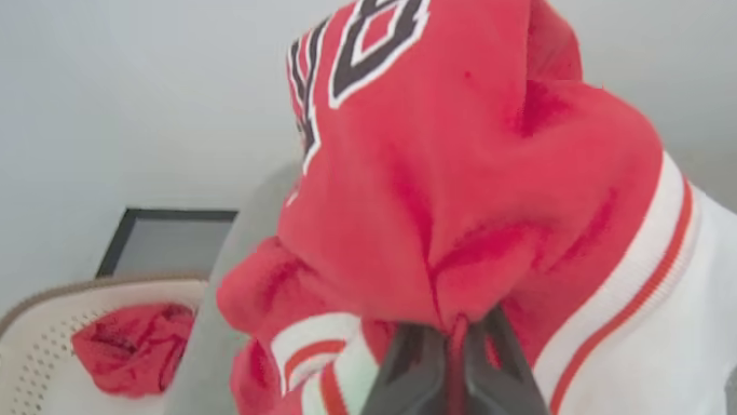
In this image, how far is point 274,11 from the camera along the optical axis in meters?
0.516

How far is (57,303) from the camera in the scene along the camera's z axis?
68.7cm

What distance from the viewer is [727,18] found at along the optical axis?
397mm

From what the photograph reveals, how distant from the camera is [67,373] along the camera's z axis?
27.33 inches

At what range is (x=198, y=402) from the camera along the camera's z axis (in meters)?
0.337

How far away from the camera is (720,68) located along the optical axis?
0.441m

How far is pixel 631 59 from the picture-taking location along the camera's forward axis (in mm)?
457

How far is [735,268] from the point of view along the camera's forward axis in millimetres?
117

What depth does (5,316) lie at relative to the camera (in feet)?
2.221
